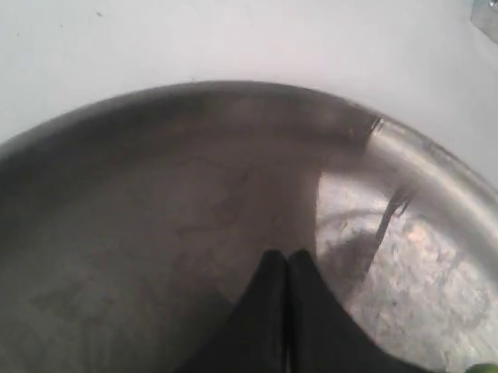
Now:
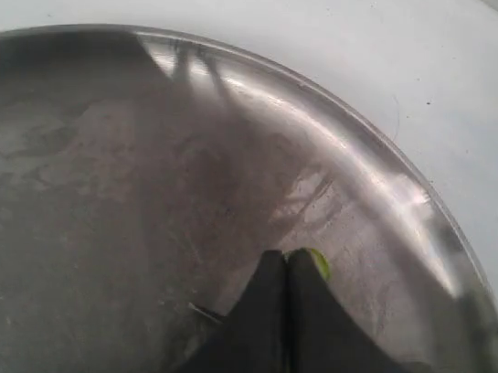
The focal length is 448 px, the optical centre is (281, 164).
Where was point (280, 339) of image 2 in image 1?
on the gripper
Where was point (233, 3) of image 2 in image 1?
[356, 64]
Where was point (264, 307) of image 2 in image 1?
on the gripper
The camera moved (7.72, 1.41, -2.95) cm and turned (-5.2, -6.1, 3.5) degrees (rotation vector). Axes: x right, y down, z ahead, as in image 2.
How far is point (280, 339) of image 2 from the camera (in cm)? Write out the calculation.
Same point in image 1: it moves with the camera, so can't triangulate
Depth by eye ~ 7.8 cm
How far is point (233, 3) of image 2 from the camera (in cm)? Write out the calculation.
Same point in image 1: (356, 64)
Lens distortion: small
With the camera's turn undone = (356, 64) rotated by (5.2, 6.1, -3.5) degrees = (401, 11)
Parallax in x = 401 - 233 = 168 px
Pixels from centre = 401 - 281 = 120 px
Depth = (focal length * move right - pixels from centre * move ahead) / parallax = (448 * 7.72 - 120 * (-2.95)) / 168 = (3458.56 - (-354)) / 168 = 3812.56 / 168 = 22.7 cm
